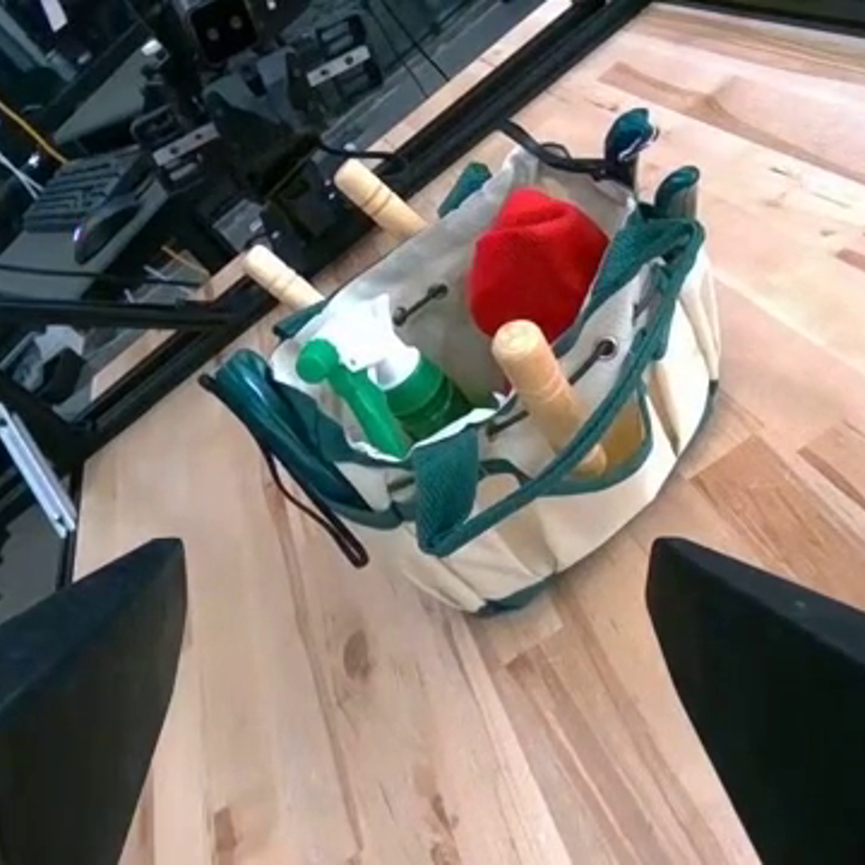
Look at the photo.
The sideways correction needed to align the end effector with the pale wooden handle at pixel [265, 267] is 2.6 inches left.
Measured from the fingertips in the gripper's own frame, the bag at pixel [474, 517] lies 1.2 inches right, 2.9 inches down and 6.3 inches forward.
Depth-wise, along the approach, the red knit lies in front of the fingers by 8.3 inches.
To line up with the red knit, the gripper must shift right.
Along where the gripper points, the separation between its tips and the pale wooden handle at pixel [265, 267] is 13.9 inches.
